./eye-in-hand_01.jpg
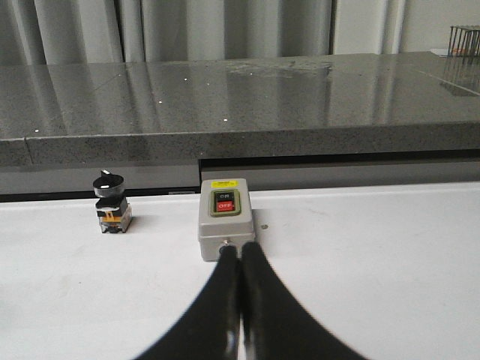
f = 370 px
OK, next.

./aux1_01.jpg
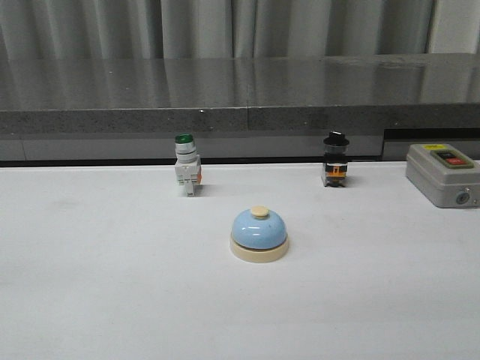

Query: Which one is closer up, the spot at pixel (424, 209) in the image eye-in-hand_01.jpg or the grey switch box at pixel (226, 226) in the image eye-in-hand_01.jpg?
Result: That's the grey switch box at pixel (226, 226) in the image eye-in-hand_01.jpg.
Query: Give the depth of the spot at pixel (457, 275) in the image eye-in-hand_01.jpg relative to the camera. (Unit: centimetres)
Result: About 37.0 centimetres.
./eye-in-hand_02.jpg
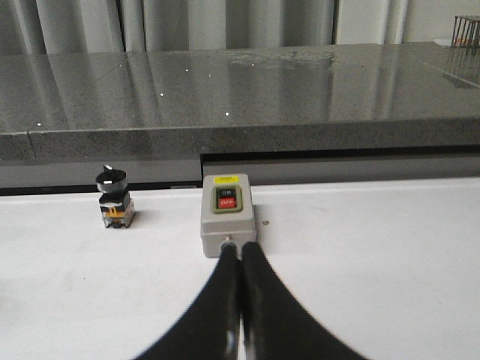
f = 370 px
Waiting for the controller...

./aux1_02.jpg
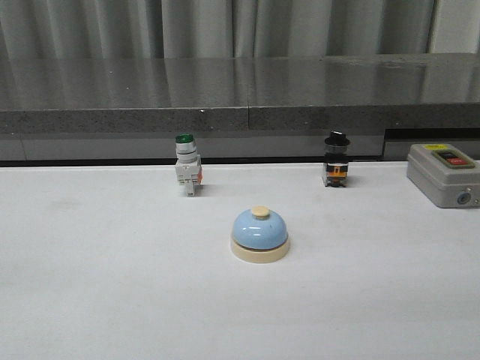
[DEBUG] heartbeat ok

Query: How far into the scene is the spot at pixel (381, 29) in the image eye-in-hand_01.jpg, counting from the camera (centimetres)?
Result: That's 103.4 centimetres.
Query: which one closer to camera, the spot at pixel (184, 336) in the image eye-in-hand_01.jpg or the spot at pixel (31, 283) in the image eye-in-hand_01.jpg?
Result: The nearer one is the spot at pixel (184, 336) in the image eye-in-hand_01.jpg.
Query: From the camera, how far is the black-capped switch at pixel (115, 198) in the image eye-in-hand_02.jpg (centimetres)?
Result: The depth is 43.6 centimetres.
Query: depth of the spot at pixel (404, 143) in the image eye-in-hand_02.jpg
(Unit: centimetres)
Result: The camera is 51.0 centimetres from the spot at pixel (404, 143) in the image eye-in-hand_02.jpg.
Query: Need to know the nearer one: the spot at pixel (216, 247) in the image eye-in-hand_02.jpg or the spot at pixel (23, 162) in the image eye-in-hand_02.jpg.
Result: The spot at pixel (216, 247) in the image eye-in-hand_02.jpg is nearer the lens.
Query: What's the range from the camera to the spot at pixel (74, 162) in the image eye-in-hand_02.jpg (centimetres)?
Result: 51.8 centimetres, roughly.
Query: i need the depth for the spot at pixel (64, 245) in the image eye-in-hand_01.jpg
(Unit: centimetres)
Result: About 43.3 centimetres.
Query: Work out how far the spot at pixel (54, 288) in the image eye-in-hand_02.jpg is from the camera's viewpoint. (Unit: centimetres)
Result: I'd say 36.9 centimetres.
